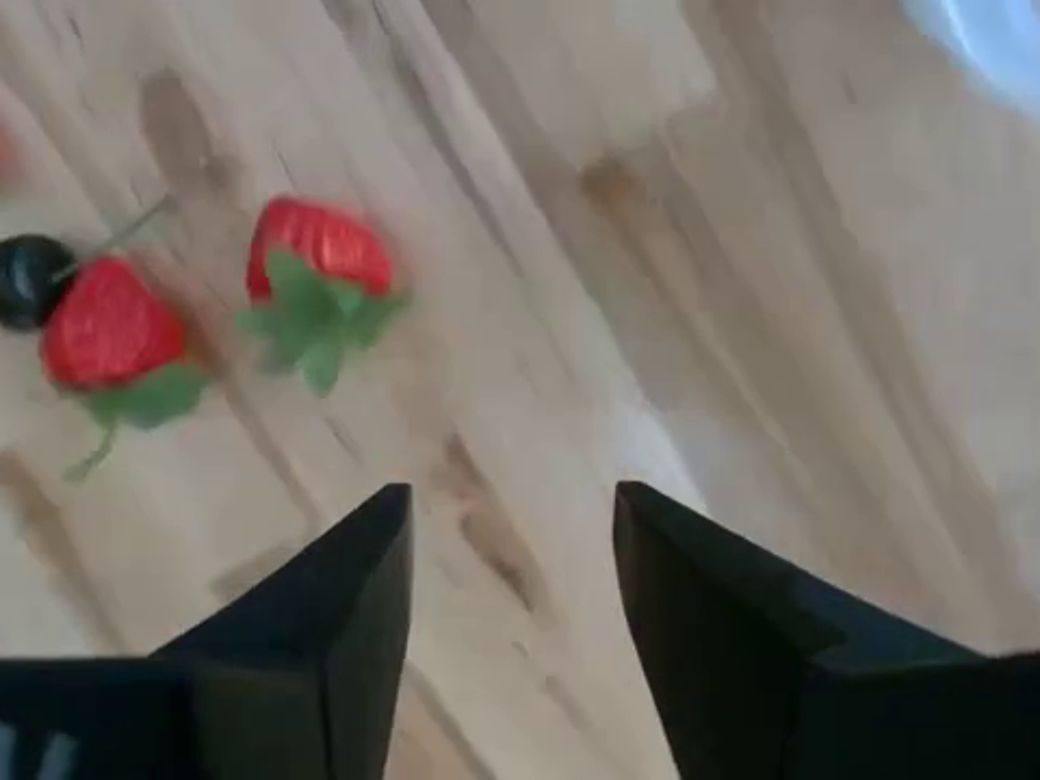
distance camera the red strawberry at (x=118, y=334)
Measure in centimeters. Digits only.
Answer:
16.0
Ignore everything else; how wide is the red strawberry at (x=118, y=334)? Measure in centimeters. Digits only.
Answer:
3.0
